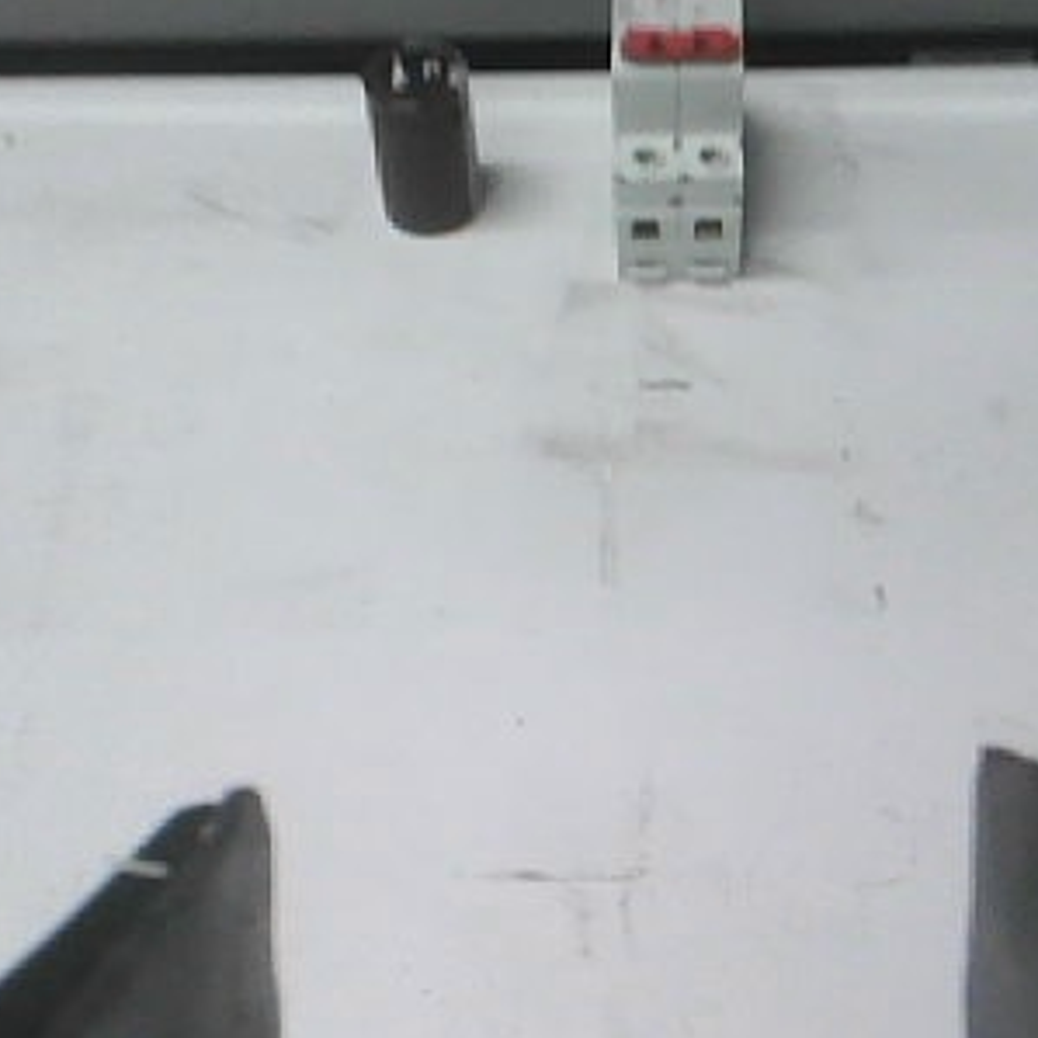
Determine the physical width of the dark cylinder at (x=414, y=81). Use a full sentence.
The dark cylinder at (x=414, y=81) is approximately 27 millimetres in width.
